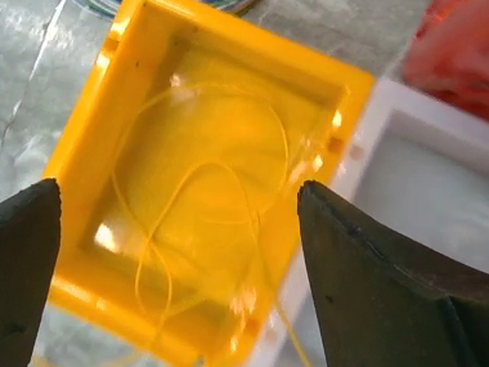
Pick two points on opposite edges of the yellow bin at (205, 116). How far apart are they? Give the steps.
Real size ≈ 17.3 cm
Opposite edges: (116, 333), (255, 25)
Size in pixels = √((255 - 116)² + (333 - 25)²) = 338 px
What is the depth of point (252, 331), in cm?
22.3
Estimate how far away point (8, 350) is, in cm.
10.8
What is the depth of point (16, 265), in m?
0.113
